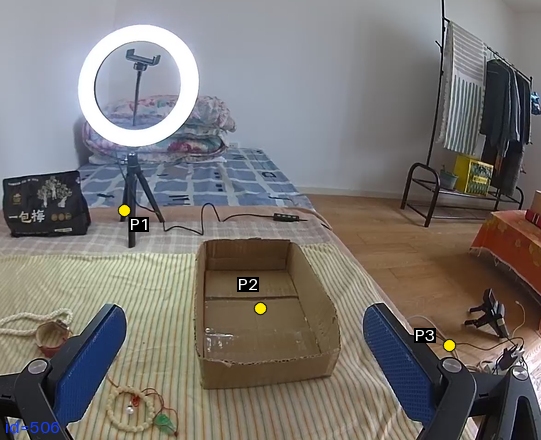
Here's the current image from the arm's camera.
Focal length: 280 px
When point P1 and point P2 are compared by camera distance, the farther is point P1.
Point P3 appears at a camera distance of 76.1 cm.
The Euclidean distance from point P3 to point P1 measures 109.5 cm.
